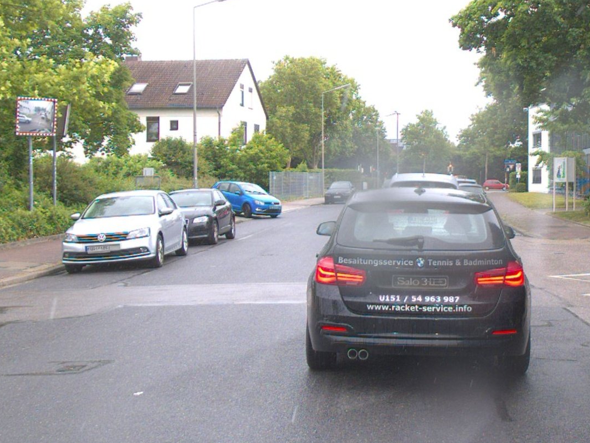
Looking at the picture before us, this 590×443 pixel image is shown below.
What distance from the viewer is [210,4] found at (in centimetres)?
3763

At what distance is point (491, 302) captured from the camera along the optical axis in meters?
6.25

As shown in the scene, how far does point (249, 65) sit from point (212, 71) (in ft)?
10.5

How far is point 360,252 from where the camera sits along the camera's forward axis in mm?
6315

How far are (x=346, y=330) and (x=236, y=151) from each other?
5215cm

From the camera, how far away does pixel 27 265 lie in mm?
17421

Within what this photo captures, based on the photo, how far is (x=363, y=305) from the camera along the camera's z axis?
6.21m

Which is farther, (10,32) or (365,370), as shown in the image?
(10,32)

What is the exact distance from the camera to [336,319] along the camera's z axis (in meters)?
6.26

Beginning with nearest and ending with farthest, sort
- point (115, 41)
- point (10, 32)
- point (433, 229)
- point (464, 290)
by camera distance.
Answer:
point (464, 290) < point (433, 229) < point (10, 32) < point (115, 41)

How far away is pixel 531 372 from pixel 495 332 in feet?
1.32

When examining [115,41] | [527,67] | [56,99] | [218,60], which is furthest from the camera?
[218,60]

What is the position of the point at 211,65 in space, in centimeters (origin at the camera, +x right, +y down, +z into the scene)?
(-632, -1140, 6857)

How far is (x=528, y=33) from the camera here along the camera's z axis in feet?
114

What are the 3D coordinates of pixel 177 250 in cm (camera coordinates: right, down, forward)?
(-244, 56, 1893)

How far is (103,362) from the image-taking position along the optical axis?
778 centimetres

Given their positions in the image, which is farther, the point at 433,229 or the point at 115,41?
the point at 115,41

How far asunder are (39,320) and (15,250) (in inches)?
402

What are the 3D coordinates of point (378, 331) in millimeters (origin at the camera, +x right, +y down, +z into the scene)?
(592, 733, 6263)

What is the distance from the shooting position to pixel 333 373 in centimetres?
624

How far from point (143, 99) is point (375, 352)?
6041cm

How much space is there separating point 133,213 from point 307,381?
13913 mm

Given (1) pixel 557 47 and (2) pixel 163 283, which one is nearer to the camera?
(2) pixel 163 283
